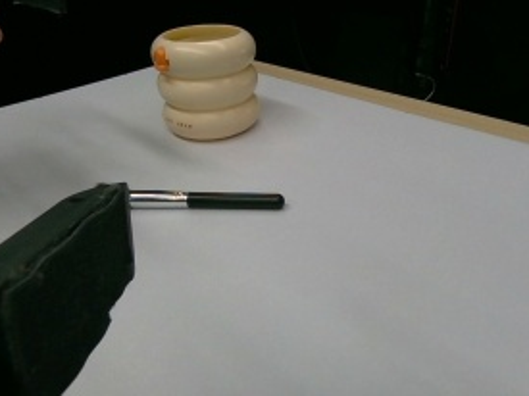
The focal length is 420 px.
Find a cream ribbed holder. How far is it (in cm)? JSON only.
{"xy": [202, 54], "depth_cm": 38.0}
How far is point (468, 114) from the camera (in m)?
0.520
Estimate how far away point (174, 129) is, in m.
0.427
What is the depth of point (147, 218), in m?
0.319
